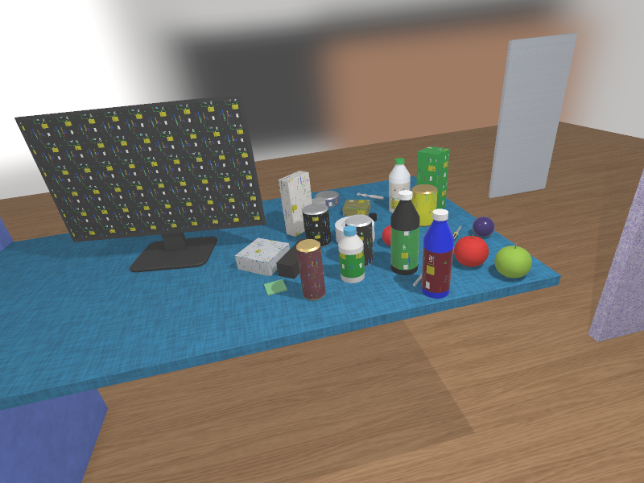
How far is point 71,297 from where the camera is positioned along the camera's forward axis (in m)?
0.931

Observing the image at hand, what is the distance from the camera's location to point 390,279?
868 millimetres

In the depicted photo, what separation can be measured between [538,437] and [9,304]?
1809 millimetres

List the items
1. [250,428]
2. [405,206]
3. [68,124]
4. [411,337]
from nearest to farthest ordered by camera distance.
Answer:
[405,206], [68,124], [250,428], [411,337]

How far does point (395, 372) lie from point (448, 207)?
3.037 ft

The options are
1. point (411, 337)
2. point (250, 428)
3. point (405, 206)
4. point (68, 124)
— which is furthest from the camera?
point (411, 337)

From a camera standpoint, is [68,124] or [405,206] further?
[68,124]

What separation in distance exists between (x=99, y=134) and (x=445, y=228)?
2.821 ft

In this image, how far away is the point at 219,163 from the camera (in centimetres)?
94.7

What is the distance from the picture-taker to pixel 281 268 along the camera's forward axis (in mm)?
910

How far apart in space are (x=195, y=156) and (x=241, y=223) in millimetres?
216

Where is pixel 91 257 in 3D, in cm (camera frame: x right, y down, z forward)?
(-71.2, 4.8, 112.0)

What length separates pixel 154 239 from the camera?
1190 millimetres

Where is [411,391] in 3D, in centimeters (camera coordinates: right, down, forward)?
(40.6, 67.9, 164.3)

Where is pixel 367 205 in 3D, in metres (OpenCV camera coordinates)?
(0.150, -0.118, 1.196)

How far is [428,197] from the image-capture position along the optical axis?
104.3 centimetres

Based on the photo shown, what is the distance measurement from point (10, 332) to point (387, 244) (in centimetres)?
92.6

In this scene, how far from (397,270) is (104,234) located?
0.829m

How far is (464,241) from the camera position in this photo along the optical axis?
861 mm

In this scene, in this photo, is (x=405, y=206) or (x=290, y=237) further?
(x=290, y=237)

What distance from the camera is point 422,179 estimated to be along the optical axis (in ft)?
3.731

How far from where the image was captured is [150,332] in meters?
0.779

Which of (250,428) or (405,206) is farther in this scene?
(250,428)
